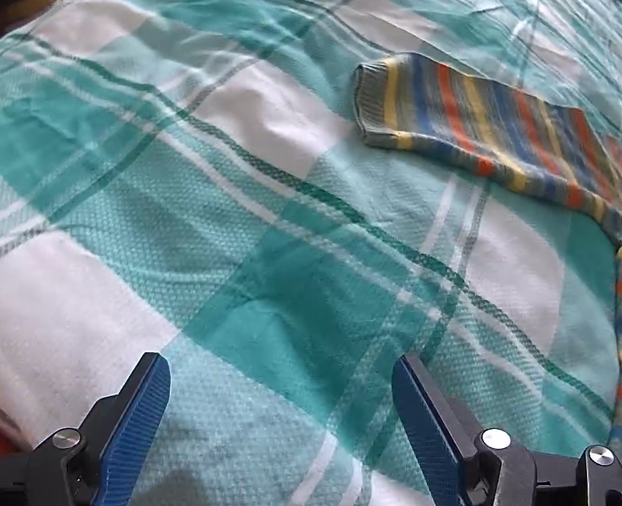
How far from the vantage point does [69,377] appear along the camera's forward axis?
11.0 cm

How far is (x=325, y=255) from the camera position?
0.580 feet

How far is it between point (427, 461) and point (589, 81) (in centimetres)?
49.7

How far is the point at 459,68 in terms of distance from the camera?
283 millimetres

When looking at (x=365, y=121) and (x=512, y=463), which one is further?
(x=365, y=121)

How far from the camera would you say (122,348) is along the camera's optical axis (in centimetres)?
12.5

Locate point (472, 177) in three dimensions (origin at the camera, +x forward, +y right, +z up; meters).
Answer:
(0.228, 0.101, 0.047)

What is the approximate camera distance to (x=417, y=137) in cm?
22.4

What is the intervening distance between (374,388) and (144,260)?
0.362 feet

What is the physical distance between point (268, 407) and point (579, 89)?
1.499 ft

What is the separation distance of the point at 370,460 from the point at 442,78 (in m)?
0.262

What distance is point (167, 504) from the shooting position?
103 millimetres

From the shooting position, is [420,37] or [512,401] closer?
[512,401]

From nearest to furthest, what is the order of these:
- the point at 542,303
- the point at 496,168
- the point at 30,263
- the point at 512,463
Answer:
the point at 512,463 → the point at 30,263 → the point at 542,303 → the point at 496,168

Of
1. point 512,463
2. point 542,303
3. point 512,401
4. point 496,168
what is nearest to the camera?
point 512,463

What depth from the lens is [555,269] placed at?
21.3cm

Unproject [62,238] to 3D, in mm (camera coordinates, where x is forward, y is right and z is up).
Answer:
(142, -105, 6)

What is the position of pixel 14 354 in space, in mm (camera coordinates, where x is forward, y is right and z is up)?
(106, -104, -36)

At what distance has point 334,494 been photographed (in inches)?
4.71

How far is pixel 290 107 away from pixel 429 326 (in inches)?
5.58

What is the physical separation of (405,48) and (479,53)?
0.086 m

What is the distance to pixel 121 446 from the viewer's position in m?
0.071

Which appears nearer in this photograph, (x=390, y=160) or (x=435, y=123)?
(x=390, y=160)
